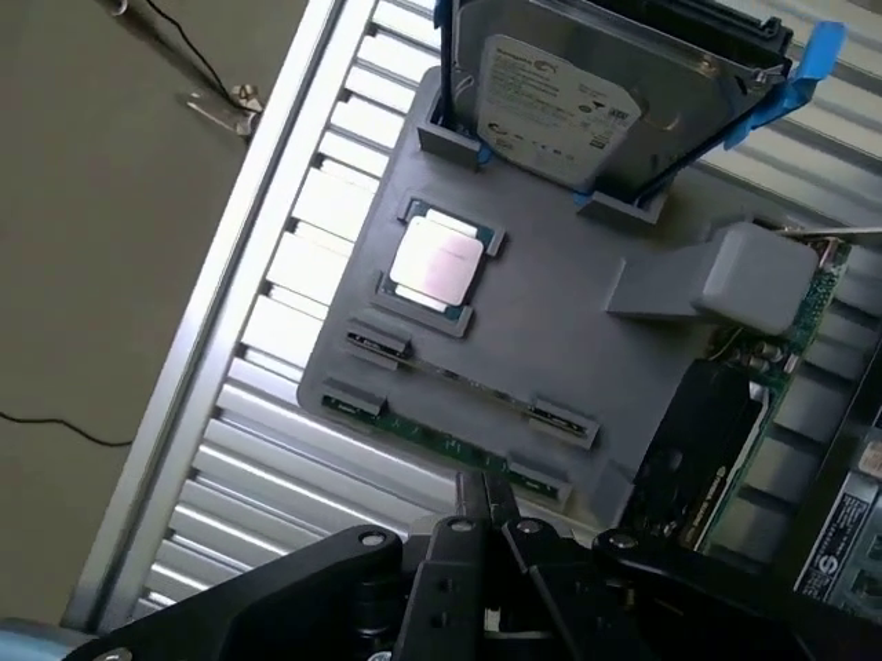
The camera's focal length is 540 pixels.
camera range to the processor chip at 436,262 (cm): 29.0
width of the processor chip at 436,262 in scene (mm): 43
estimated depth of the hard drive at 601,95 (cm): 18.9
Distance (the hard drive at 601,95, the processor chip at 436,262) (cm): 12.6
